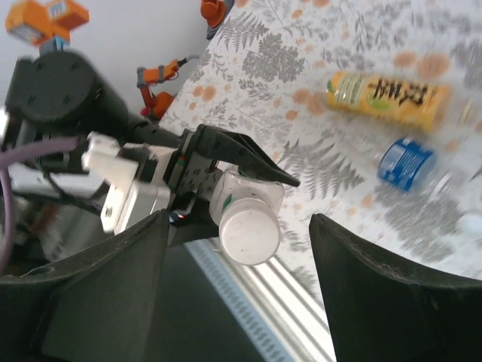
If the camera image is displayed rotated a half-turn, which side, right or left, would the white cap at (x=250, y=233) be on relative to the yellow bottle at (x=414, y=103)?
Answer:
right
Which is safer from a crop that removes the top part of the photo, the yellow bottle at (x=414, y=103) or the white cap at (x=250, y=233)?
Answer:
the white cap
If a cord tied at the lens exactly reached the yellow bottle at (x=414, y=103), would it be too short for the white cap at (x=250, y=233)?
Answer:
no
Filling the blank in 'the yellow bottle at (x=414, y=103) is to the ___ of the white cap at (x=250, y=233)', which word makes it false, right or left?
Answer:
left
